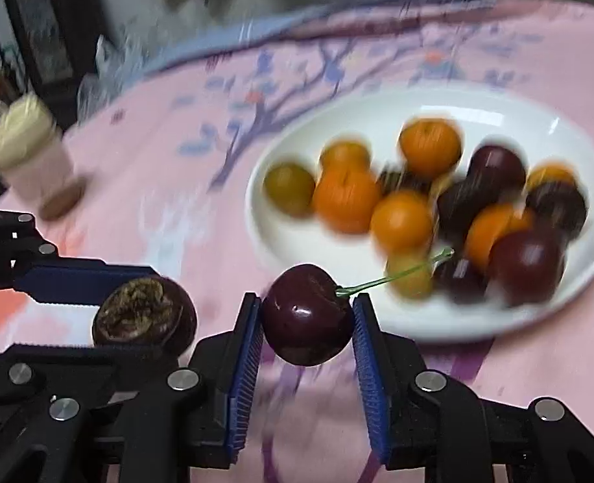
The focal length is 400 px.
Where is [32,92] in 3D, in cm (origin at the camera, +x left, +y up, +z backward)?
(141.5, 75.0, -167.3)

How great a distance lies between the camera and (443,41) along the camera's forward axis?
47.6cm

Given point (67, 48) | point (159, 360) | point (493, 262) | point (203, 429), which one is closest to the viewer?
point (203, 429)

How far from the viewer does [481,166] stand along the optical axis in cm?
23.5

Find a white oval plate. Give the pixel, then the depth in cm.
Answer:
(551, 307), 15.9 cm

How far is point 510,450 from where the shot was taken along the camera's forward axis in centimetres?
6.6

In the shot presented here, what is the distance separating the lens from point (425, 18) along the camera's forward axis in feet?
1.70

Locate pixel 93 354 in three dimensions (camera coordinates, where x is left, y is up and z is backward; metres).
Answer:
(0.060, -0.034, -0.105)

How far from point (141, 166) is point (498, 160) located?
352mm

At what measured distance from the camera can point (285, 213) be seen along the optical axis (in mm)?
274

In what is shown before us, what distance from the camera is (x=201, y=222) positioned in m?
0.32

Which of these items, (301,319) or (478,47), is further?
(478,47)

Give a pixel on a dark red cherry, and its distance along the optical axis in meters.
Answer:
[308,312], 0.111 meters

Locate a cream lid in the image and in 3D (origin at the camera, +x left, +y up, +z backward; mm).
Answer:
(21, 129), at (273, 103, -315)

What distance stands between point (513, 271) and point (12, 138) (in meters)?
0.42

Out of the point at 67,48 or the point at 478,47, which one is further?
the point at 67,48

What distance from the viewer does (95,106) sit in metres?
1.12

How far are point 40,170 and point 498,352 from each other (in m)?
0.42

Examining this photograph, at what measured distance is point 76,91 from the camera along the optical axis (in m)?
1.48

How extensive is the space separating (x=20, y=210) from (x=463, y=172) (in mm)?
489
